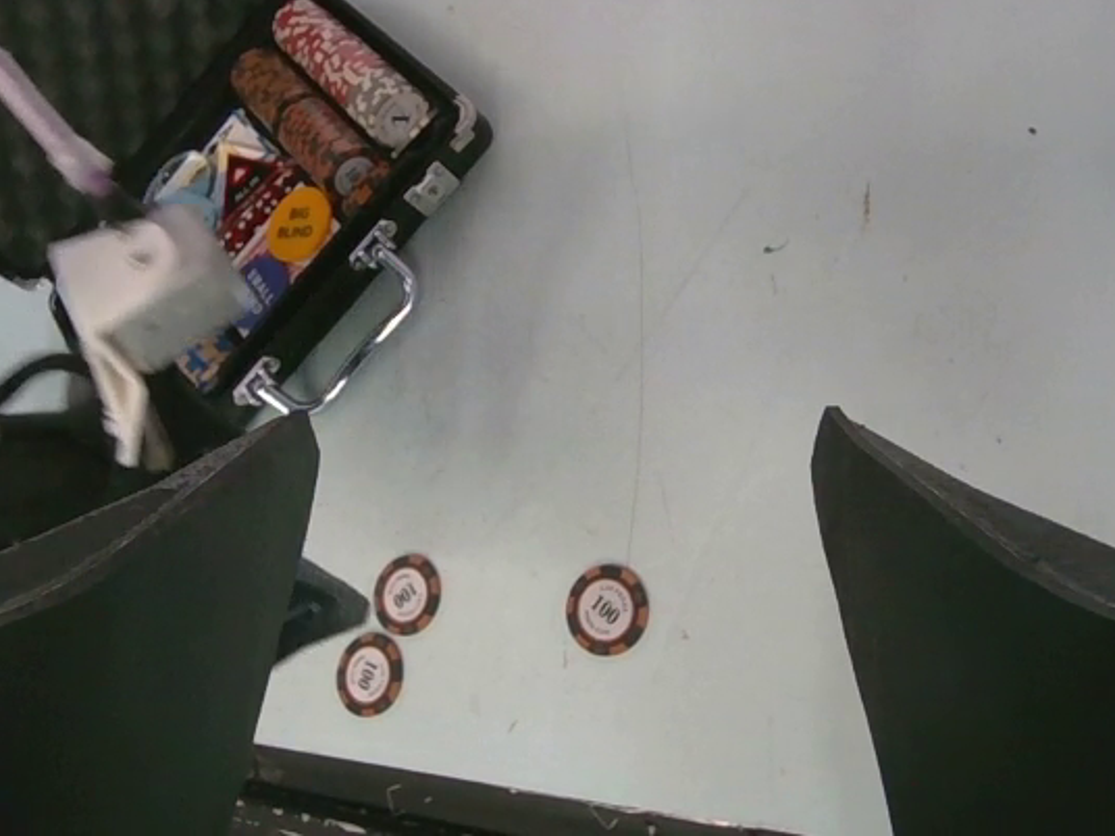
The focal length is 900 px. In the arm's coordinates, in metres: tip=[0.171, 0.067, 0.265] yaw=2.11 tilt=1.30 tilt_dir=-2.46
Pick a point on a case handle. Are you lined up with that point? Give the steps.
Case handle: pixel (375, 254)
Going straight down, the gripper lands at: (853, 587)
Gap right in the picture ≈ -0.236 m
Gap up in the picture ≈ 0.190 m
Picture right, in the arm's axes = (cos(yaw), sin(yaw)) = (cos(2.11), sin(2.11)) = (-0.513, 0.858)
Picture up, in the arm's axes = (-sin(yaw), cos(yaw)) = (-0.858, -0.513)
Move = gap right * picture right + gap up * picture up = -0.236 * (-0.513, 0.858) + 0.190 * (-0.858, -0.513) = (-0.042, -0.300) m
Goal = tip + move = (0.171, 0.067) + (-0.042, -0.300) = (0.129, -0.233) m
Length of the move = sqrt((-0.042)^2 + (-0.300)^2) = 0.303 m
Lined up (within 0.02 m)? 0.303 >= 0.02, so no
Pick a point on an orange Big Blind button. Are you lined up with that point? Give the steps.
Orange Big Blind button: pixel (300, 217)
Going straight down, the gripper lands at: (853, 587)
Gap right in the picture ≈ -0.295 m
Gap up in the picture ≈ 0.229 m
Picture right, in the arm's axes = (cos(yaw), sin(yaw)) = (cos(2.11), sin(2.11)) = (-0.513, 0.858)
Picture up, in the arm's axes = (-sin(yaw), cos(yaw)) = (-0.858, -0.513)
Move = gap right * picture right + gap up * picture up = -0.295 * (-0.513, 0.858) + 0.229 * (-0.858, -0.513) = (-0.045, -0.371) m
Goal = tip + move = (0.171, 0.067) + (-0.045, -0.371) = (0.126, -0.304) m
Length of the move = sqrt((-0.045)^2 + (-0.371)^2) = 0.374 m
Lined up (within 0.02 m)? 0.374 >= 0.02, so no
